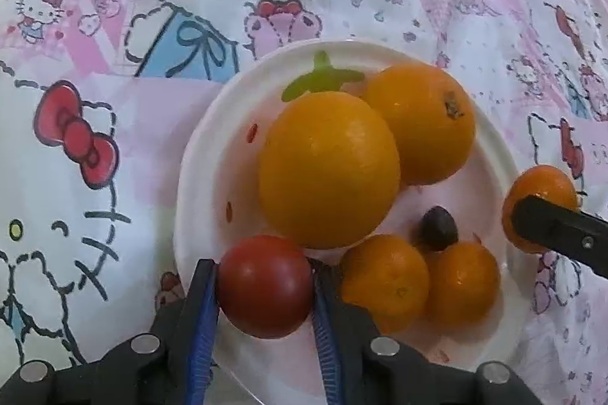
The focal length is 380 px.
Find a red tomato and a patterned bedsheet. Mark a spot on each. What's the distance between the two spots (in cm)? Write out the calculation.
Red tomato: pixel (265, 286), depth: about 10.4 cm
Patterned bedsheet: pixel (17, 33), depth: about 13.0 cm
Offset in the image plane: about 14.4 cm
Depth offset = 13.0 - 10.4 = 2.6 cm
Distance = sqrt(offset in the image plane^2 + depth offset^2) = sqrt(14.4^2 + 2.6^2) = 14.6 cm
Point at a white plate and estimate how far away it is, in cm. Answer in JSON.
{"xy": [200, 155], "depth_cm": 14.8}
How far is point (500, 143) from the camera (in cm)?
19.3
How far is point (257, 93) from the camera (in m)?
0.165
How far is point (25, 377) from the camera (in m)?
0.060
